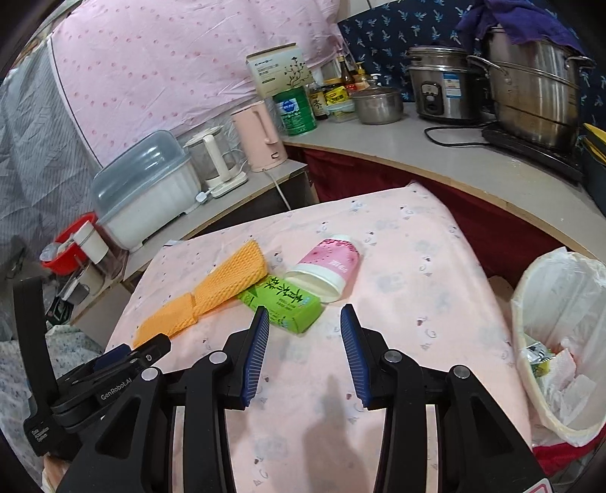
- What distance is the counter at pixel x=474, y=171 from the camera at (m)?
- 0.336 m
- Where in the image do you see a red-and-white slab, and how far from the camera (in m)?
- This image doesn't seem to have a red-and-white slab in it.
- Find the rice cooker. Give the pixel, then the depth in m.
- x=439, y=91, 0.467 m
